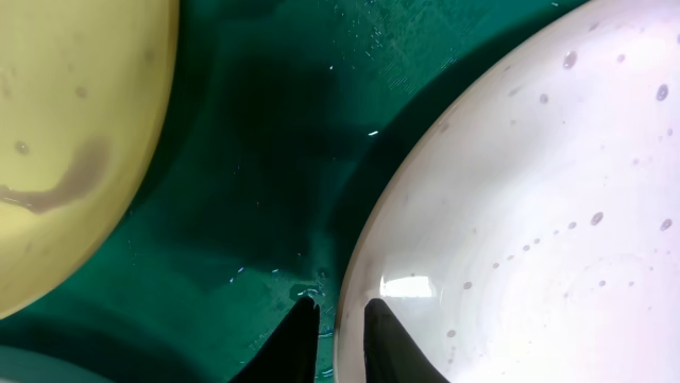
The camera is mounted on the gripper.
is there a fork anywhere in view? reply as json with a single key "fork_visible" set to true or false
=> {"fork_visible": false}
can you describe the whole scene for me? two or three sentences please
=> a big white plate fills the right side and a pale yellow one sits at the upper left, both spotted with drops of liquid. they're on a wet, dark green surface, with the edge of something rounded and greenish in the bottom left corner. two black gripper fingers poke in from the bottom.
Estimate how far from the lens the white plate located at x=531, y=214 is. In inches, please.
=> 3.8
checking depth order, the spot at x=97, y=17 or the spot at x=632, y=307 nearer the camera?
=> spot at x=97, y=17
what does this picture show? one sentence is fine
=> it's a close-up of wet, round dishes on a dark green surface, with black gripper fingers reaching in from the bottom.
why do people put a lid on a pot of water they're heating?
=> the lid traps heat and steam, so the water boils faster.
